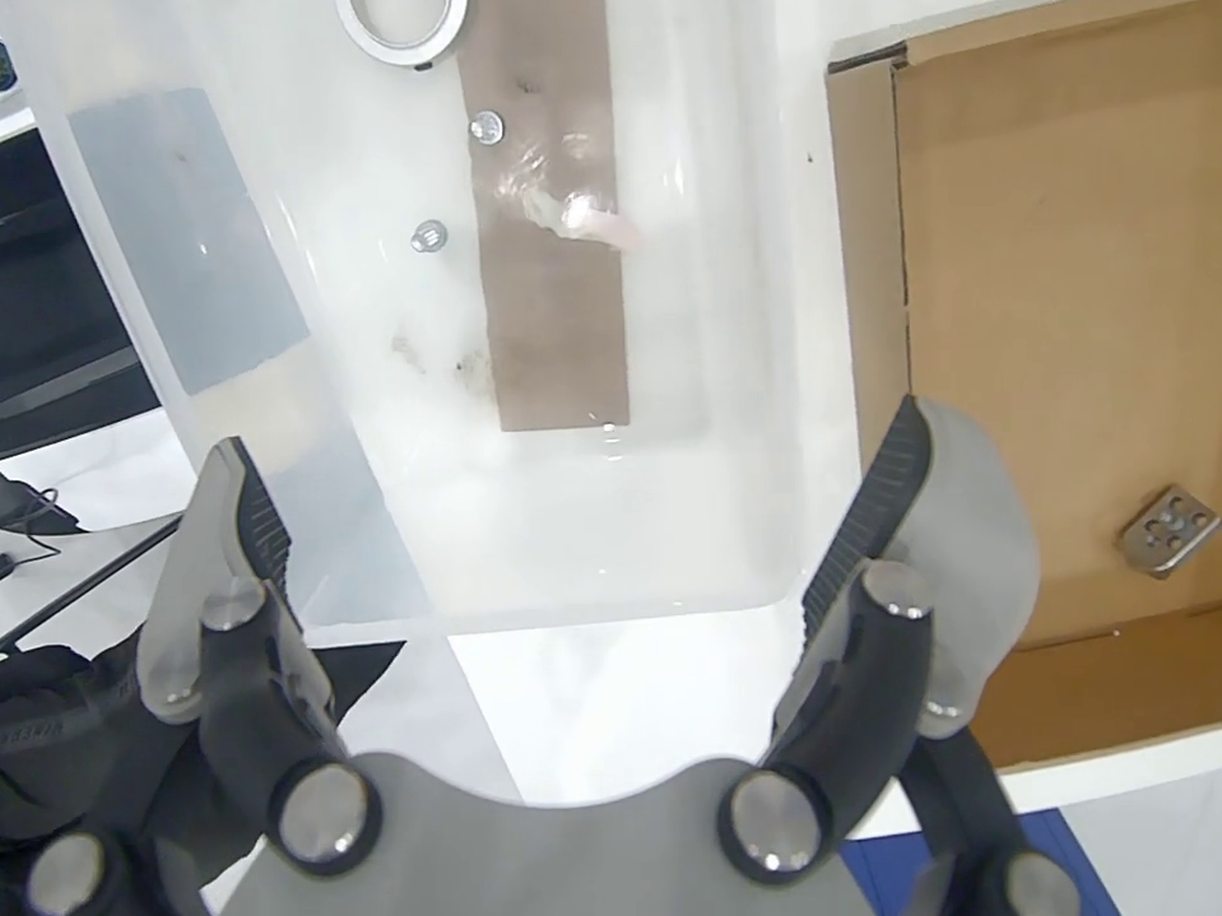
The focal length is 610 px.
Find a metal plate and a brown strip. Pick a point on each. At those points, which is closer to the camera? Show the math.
Metal plate: pixel (1170, 529), depth ~ 27.9 cm
Brown strip: pixel (547, 140), depth ~ 24.5 cm
Compare the depths: 24.5 < 27.9
Closer: brown strip
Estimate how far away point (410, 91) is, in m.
0.239
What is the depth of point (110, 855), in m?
0.063
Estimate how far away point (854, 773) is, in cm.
6.5
